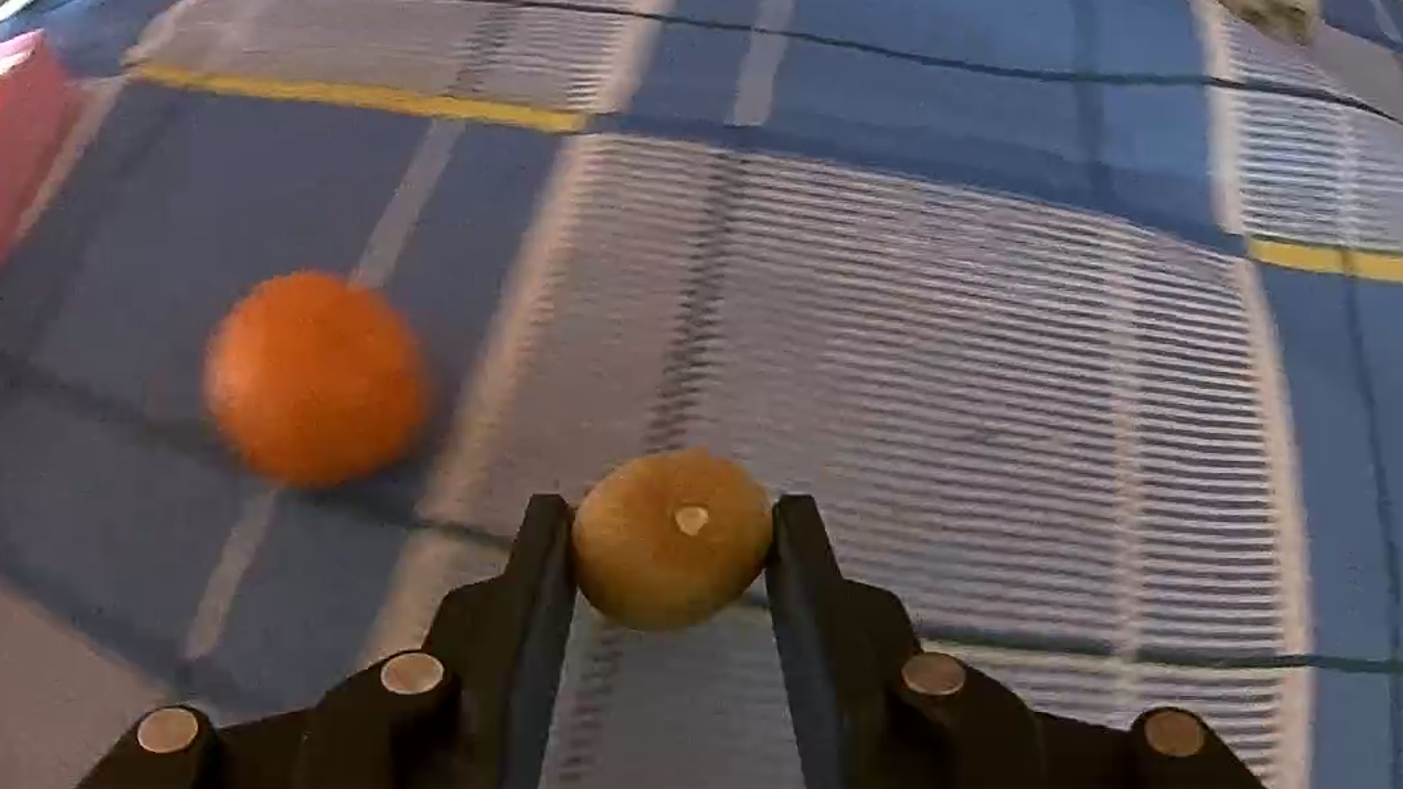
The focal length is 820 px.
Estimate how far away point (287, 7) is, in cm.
24.7
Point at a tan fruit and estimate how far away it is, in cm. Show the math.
Location: (668, 538)
Opposite edges: (574, 553), (770, 527)
Size in pixels = √((770 - 574)² + (553 - 527)²) = 198 px
True size ≈ 2.6 cm
Depth = focal length × true size / size in pixels = 820 × 2.6 / 198 = 10.8 cm
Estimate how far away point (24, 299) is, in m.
0.18
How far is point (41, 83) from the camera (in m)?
0.21
